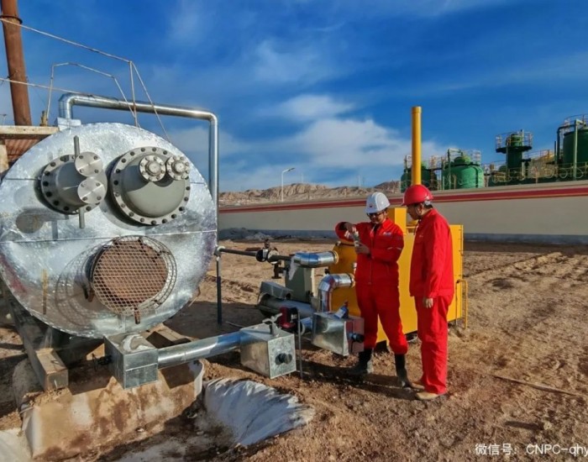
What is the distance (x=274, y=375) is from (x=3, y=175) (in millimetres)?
1928

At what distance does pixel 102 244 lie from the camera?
2.73m

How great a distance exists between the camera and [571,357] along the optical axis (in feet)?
13.8

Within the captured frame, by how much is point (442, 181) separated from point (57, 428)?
796 inches

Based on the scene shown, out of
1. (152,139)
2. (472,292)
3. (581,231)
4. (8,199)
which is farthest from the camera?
(581,231)

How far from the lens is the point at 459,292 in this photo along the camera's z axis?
205 inches

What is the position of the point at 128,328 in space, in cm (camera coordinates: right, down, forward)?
(-110, 64, 292)

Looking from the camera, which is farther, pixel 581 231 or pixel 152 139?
pixel 581 231

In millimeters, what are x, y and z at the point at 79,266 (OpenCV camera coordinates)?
(-1305, 217, 2676)

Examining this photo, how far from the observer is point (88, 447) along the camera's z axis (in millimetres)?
2957

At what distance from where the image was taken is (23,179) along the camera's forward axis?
2.49 meters

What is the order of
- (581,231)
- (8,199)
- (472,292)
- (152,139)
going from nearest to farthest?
(8,199)
(152,139)
(472,292)
(581,231)

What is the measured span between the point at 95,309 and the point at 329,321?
1568 millimetres

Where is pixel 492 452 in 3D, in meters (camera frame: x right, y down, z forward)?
(1.17, 1.31, 2.60)

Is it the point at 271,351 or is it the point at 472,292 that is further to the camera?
the point at 472,292

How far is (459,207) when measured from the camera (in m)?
15.8

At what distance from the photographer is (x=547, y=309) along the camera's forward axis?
20.6 ft

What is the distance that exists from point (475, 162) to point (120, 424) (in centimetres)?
2116

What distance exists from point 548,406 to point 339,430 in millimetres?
1598

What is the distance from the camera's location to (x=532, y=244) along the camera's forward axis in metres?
13.6

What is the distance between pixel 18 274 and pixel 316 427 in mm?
1963

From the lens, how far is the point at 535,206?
45.9ft
